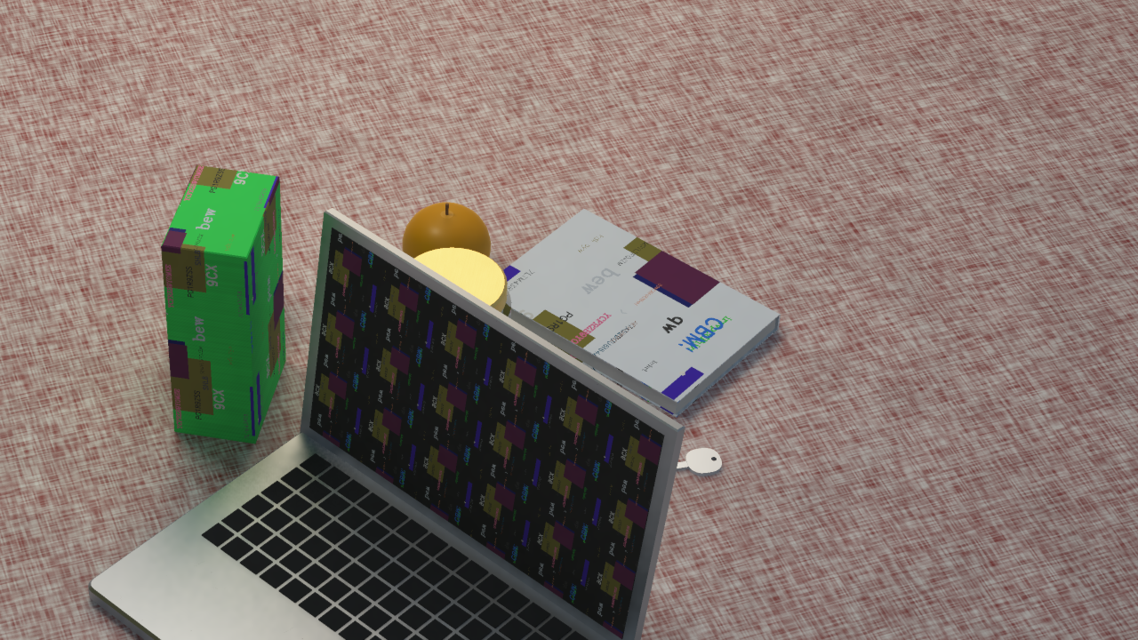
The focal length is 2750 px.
i need the depth for the point at x=771, y=311
[A] 12.0 ft
[B] 6.9 ft
Answer: B
Check: the book seen at x=634, y=311 nearer than 3 ft to camera?
[A] Yes
[B] No
Answer: B
Quick one: depth of the key seen at x=701, y=462?
[A] 9.4 ft
[B] 6.5 ft
Answer: B
Distance of the laptop seen at x=420, y=484 from the lens?
[A] 13.8 ft
[B] 6.3 ft
[C] 2.9 ft
[D] 30.4 ft
Answer: B
Which of these two is further from the camera: the point at x=390, y=37, the point at x=52, y=504?
[A] the point at x=52, y=504
[B] the point at x=390, y=37
Answer: B
Which sits closer to the camera, the point at x=908, y=60 or the point at x=116, y=497, in this frame?
[A] the point at x=116, y=497
[B] the point at x=908, y=60
Answer: A
In this image, is the box seen at x=225, y=303 over 3 ft away from the camera?
[A] Yes
[B] No
Answer: A
What distance is there between the point at x=908, y=60 and the point at x=771, y=311?
[A] 0.9 ft
[B] 1.2 ft
Answer: B
